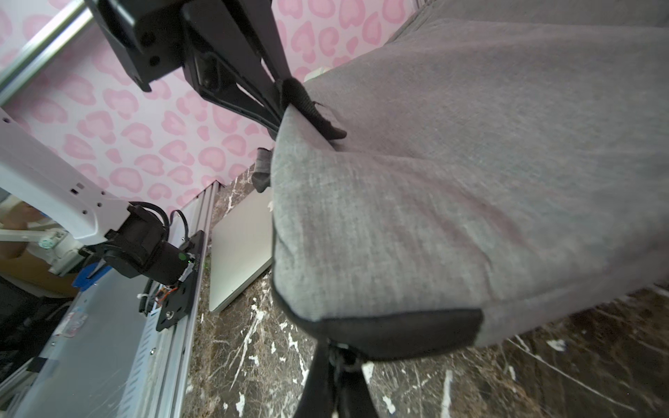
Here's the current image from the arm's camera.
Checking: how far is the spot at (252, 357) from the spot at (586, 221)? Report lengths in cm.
Measured in 3D, the distance from the spot at (252, 357) to the spot at (586, 221) is 30.6 cm.
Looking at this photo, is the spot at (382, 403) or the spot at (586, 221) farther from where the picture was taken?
Comparing the spot at (586, 221) and the spot at (382, 403), the more distant object is the spot at (382, 403).
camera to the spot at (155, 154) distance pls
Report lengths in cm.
The depth of the spot at (155, 154) is 62.8 cm.
